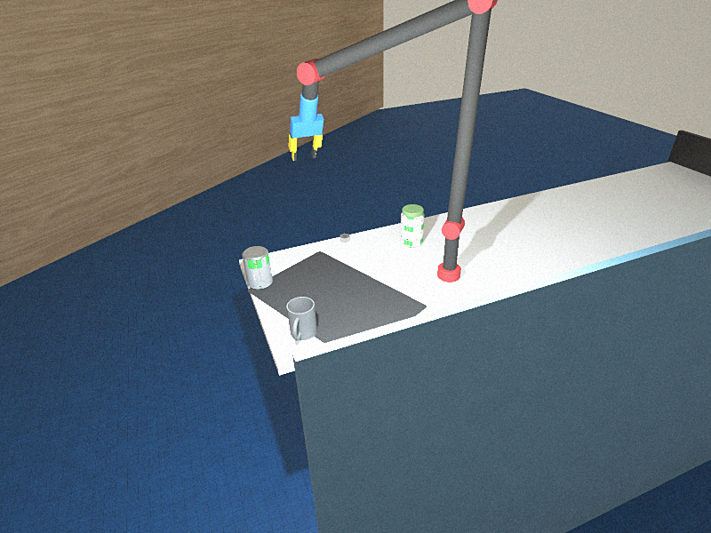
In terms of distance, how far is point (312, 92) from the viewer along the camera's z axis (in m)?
1.180

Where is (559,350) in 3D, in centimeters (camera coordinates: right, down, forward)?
(42.2, 17.4, 96.5)

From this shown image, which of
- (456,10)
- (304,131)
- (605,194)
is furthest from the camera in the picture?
(605,194)

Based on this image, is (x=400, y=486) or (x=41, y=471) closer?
(x=400, y=486)

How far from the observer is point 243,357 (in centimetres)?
231.1

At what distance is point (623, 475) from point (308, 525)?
105.4 cm

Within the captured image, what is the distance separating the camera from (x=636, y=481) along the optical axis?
5.168ft

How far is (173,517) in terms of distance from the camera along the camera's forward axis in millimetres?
1655

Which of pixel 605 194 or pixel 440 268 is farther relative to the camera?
pixel 605 194

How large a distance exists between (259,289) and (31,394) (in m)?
1.541

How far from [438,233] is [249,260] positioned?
2.191 feet

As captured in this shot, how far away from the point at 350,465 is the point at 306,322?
14.73 inches

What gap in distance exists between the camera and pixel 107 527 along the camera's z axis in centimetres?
163.4

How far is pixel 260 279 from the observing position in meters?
1.350

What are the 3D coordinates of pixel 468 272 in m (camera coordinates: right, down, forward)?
(0.343, 0.018, 1.413)

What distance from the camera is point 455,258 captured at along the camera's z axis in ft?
4.398

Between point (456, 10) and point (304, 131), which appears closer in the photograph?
point (456, 10)

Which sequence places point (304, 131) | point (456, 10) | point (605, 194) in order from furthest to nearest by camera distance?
point (605, 194)
point (304, 131)
point (456, 10)

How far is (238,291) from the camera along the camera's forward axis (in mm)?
2771

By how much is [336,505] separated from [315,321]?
42.3 cm

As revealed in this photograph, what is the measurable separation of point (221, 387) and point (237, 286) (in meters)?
0.802

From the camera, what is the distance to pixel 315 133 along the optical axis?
131.5 cm

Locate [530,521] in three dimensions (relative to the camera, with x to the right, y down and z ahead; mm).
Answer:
(521, 760, 1392)
